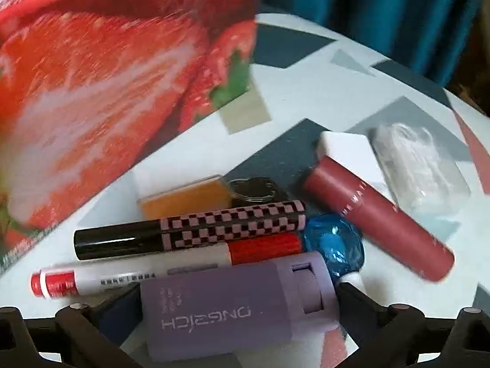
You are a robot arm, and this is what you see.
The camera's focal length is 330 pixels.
Input: need width of the purple tube at (x=215, y=311)
Use cm. Number only.
Output: 3.3
Input: Given the dark red cylinder at (x=330, y=183) and the white eraser at (x=353, y=151), return the one farther from the camera.
Output: white eraser
